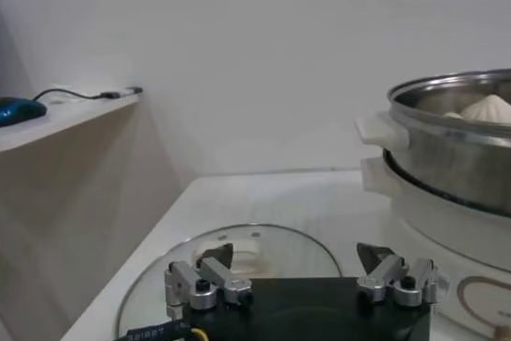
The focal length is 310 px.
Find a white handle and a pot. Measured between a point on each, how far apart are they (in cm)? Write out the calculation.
White handle: at (382, 133), depth ≈ 31.1 cm
Pot: at (499, 168), depth ≈ 23.1 cm
Offset across the image ≈ 7.2 cm
Depth offset = 31.1 - 23.1 = 8.0 cm
Distance = sqrt(offset across the image^2 + depth offset^2) = sqrt(7.2^2 + 8.0^2) = 10.8 cm
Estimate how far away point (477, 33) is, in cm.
56.3
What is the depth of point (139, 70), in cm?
66.6
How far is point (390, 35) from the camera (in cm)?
58.2
